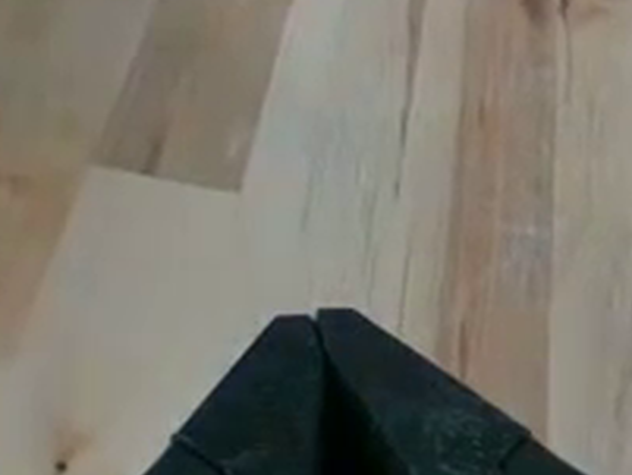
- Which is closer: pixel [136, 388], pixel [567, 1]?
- pixel [136, 388]
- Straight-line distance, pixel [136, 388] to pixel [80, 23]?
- 132 mm
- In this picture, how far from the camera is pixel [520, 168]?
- 304 mm
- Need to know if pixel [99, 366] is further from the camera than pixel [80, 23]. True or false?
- false
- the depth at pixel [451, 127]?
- 312 mm
